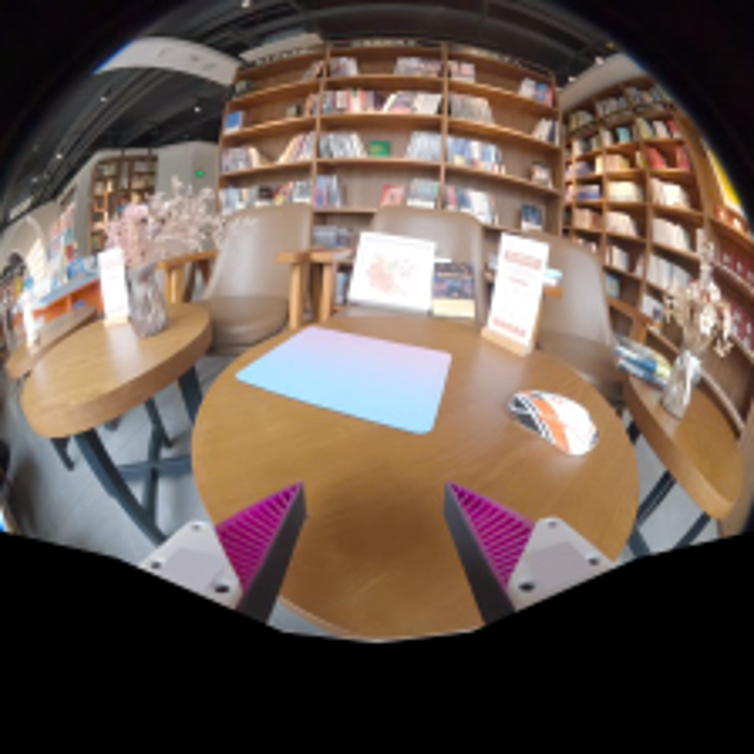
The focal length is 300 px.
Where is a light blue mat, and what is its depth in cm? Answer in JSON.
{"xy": [348, 375], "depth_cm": 39.6}
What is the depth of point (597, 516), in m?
0.20
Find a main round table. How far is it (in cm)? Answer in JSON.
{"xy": [338, 506], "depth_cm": 21.8}
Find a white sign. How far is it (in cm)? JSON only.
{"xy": [516, 294], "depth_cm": 49.2}
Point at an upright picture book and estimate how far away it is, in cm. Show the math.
Location: (395, 270)
Edges: (356, 266), (432, 278)
Apparent span = sqrt((432 - 356)^2 + (278 - 266)^2) = 77 px
Real span: about 28.2 cm
Depth = focal length * real span / apparent span = 300 * 28.2 / 77 = 109.9 cm
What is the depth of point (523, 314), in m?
0.49
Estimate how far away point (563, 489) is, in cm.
23.3
